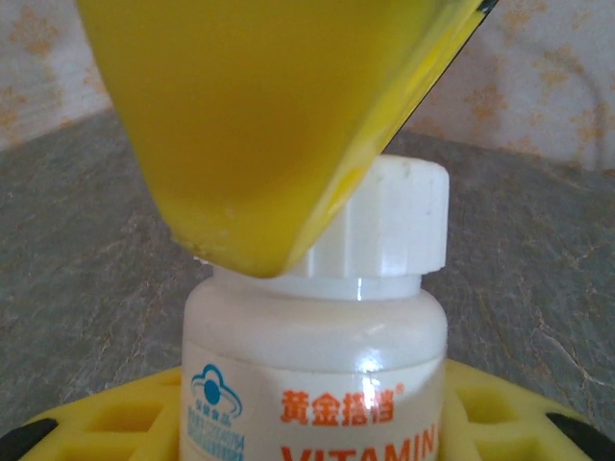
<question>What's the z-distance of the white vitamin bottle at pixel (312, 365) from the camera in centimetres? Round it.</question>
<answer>Roughly 5 centimetres</answer>
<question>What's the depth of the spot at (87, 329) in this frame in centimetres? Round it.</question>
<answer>Roughly 23 centimetres</answer>
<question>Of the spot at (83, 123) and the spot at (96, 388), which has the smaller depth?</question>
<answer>The spot at (96, 388)</answer>
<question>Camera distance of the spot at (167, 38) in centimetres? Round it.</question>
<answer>Roughly 3 centimetres</answer>
